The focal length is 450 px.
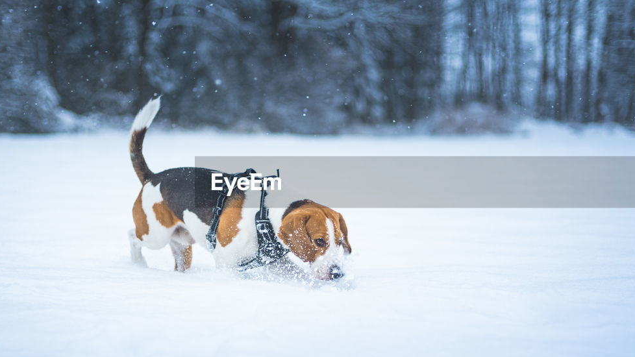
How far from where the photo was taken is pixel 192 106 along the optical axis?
15.6m

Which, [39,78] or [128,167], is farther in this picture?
[39,78]

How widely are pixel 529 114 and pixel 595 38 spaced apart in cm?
331

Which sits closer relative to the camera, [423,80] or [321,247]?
[321,247]

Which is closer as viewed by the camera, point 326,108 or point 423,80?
point 326,108

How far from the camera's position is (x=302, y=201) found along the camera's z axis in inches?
104

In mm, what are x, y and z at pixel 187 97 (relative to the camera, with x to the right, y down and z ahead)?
(-4497, -2828, 15636)

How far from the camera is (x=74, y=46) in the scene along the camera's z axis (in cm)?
1522

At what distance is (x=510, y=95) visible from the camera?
18.2 meters

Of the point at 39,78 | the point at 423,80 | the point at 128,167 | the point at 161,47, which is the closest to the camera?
the point at 128,167

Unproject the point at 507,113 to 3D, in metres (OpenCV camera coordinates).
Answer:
(5.94, -2.02, 14.01)

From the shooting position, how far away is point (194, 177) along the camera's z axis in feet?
9.38

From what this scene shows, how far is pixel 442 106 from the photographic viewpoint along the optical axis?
18640 mm

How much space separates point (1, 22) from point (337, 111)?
9.85 meters

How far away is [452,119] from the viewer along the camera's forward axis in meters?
13.9

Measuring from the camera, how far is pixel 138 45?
15264 millimetres

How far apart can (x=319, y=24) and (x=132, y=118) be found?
23.3ft

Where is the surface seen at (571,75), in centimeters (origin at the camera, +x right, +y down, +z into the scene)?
(948, -383, 1672)

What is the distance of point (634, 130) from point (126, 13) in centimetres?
1663

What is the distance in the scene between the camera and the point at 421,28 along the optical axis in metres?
16.9

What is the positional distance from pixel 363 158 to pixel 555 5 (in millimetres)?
11392

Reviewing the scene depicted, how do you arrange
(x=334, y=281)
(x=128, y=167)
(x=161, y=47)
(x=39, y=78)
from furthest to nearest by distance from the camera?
(x=161, y=47), (x=39, y=78), (x=128, y=167), (x=334, y=281)

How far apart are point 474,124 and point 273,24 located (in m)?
7.91
